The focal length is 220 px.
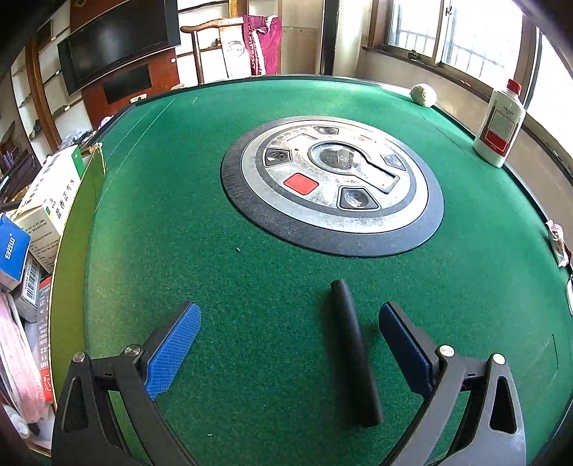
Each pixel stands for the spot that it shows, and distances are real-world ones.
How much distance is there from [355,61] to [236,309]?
1905 millimetres

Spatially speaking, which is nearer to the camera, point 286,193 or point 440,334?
point 440,334

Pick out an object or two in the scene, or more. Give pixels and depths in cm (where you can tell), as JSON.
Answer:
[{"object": "pale round ball", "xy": [423, 94], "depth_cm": 35.5}, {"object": "red cap", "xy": [514, 87]}, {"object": "green felt table", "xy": [215, 222], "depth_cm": 15.0}, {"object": "round metal control panel", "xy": [331, 185], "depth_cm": 17.3}, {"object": "black cylindrical tube", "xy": [354, 353], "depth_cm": 9.5}, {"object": "small wrapper", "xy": [559, 240]}]

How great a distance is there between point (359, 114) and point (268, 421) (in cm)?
36.6

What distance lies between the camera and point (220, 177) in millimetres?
182

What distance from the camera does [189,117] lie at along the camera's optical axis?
0.278 m

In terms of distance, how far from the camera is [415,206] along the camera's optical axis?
163 mm

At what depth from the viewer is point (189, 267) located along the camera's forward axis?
12.9 cm

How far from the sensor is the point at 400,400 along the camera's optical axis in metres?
0.083

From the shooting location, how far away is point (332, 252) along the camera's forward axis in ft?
0.446

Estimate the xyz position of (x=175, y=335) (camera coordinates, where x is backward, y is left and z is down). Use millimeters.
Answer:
(-81, 49, 40)

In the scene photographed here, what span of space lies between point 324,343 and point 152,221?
15.2cm

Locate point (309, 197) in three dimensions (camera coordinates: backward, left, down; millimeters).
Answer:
(-164, -17, -36)

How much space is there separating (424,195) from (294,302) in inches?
6.17

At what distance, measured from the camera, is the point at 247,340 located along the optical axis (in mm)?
105

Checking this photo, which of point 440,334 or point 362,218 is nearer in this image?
point 440,334

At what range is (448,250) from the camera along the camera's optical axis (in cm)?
13.9

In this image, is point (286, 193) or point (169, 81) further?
point (169, 81)
